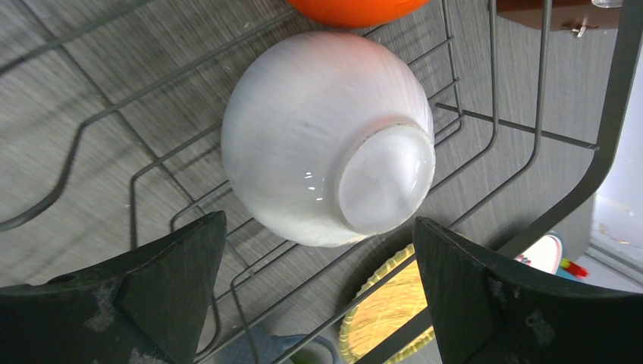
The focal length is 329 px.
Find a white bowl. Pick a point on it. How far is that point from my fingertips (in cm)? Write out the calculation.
Where the fingertips would meet: at (316, 220), depth ≈ 14.9 cm
White bowl: at (326, 143), depth ≈ 13.2 cm
Forward = object depth - fingertip depth = 13.2 - 14.9 = -1.7 cm
Right of the fingertips ≈ 0.4 cm
Down from the fingertips ≈ -3.3 cm
Straight-line distance = √(forward² + right² + down²) = √((-1.7)² + 0.4² + (-3.3)²) = 3.7 cm
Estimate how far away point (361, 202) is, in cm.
14.0
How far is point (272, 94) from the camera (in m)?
0.141
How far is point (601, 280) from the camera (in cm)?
59.8
